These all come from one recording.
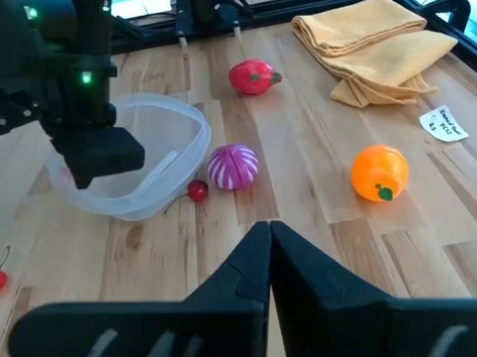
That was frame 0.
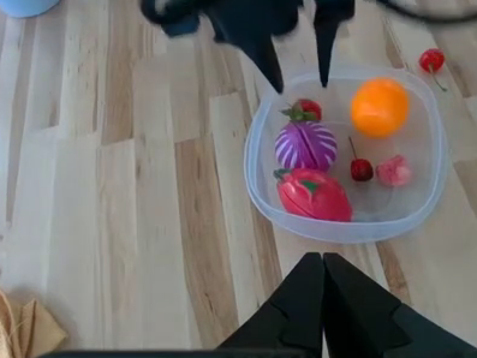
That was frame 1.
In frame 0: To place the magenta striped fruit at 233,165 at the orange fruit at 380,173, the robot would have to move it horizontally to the right in the image.
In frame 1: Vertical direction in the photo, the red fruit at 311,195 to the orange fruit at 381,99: up.
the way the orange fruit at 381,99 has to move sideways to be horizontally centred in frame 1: left.
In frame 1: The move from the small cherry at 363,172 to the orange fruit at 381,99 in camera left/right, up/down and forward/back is 16 mm right, 67 mm up and 3 mm back.
